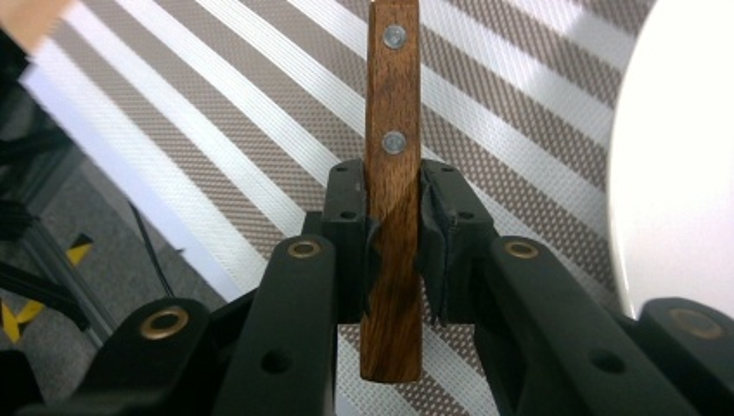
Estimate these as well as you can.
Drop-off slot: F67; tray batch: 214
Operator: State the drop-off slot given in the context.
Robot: F67
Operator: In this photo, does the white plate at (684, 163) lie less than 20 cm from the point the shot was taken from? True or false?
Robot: true
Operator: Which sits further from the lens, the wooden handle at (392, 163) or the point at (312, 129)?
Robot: the point at (312, 129)
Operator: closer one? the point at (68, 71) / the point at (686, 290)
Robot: the point at (686, 290)
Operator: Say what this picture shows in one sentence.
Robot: A black two-fingered gripper is grasping a riveted wooden handle over a striped mat, next to a white plate.
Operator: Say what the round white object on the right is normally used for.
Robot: Serving or holding food
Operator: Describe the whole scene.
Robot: A black gripper holds a brown wooden handle with two metal rivets above a striped grey-brown and white woven surface. Part of a round white plate shows on the right. On the left, beyond the edge of the striped surface, there is a grey floor with a dark cable and some yellow and black markings.
